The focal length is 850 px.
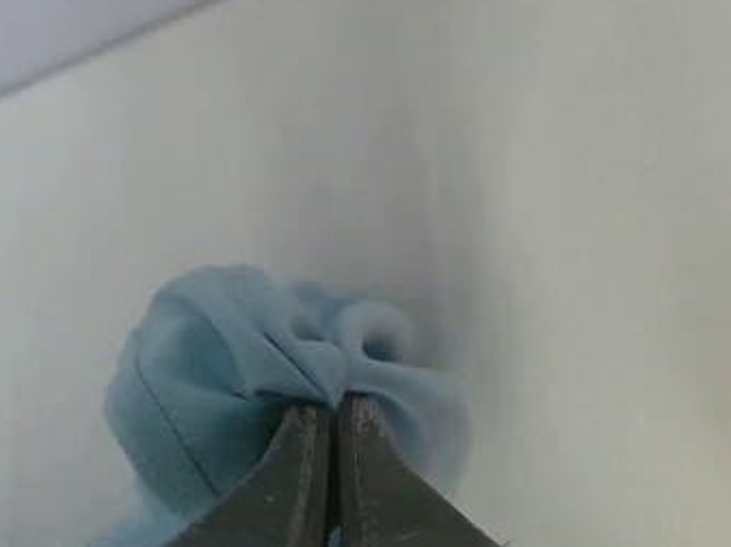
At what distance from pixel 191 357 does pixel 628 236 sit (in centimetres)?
34.0

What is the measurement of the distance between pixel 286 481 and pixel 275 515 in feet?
0.037

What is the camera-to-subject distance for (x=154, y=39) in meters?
0.602

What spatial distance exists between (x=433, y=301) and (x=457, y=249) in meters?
0.032

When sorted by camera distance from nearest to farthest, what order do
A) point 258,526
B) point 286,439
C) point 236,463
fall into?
point 258,526, point 286,439, point 236,463

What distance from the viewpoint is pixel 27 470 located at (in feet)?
1.917

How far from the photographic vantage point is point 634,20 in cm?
46.4

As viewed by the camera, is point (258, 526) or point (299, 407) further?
point (299, 407)

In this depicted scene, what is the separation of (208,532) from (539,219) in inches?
15.71

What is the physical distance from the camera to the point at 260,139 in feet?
1.803

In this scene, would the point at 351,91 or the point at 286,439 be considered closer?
the point at 286,439

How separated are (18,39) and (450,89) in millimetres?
312

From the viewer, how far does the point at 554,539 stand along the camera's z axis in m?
0.431

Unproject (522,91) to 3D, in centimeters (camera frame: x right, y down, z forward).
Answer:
(8.7, -10.1, 48.2)

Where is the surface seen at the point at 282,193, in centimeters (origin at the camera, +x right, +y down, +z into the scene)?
(-5.3, -5.0, 53.5)

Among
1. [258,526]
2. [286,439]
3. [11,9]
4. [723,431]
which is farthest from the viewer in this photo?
[11,9]

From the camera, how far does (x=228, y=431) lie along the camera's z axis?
0.147 meters

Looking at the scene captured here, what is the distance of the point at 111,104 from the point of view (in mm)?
608

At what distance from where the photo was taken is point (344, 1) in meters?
0.542

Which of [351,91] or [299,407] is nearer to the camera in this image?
[299,407]

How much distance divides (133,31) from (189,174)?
12.3 cm

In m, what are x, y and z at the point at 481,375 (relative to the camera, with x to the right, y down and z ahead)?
(0.063, 0.056, 0.462)

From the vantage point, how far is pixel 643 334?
0.432 metres
